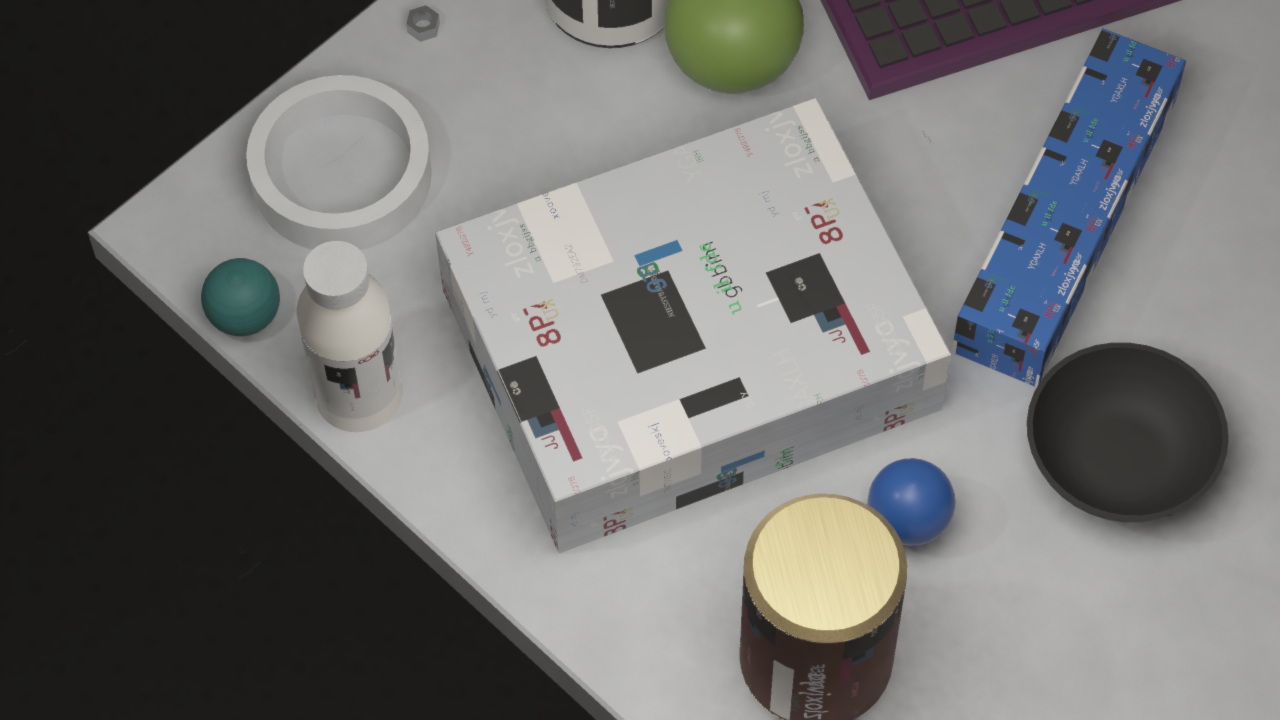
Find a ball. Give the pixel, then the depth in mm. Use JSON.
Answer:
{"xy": [240, 297], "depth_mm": 1556}

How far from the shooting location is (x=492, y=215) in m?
1.55

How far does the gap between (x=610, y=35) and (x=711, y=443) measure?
27.4cm

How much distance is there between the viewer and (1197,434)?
1.54 m

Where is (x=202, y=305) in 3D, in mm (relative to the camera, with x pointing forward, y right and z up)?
(1571, -221, 28)

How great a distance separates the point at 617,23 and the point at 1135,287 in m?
0.30

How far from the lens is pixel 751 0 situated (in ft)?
5.26

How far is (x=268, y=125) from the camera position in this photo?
162.1cm

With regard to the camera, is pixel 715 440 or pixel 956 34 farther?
pixel 956 34

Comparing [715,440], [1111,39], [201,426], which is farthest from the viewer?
[201,426]

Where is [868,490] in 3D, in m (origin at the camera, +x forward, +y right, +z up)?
(1.543, 0.113, -0.065)

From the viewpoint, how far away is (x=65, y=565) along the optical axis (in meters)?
2.42

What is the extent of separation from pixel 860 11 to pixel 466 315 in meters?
0.29

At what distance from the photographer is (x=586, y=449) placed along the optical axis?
1.49 meters

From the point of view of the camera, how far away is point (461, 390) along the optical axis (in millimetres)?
1572

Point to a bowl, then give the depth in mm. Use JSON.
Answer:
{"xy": [1127, 432], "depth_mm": 1553}

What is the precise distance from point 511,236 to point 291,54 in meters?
1.14

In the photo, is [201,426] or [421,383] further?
[201,426]

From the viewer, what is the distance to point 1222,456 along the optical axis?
151.7cm
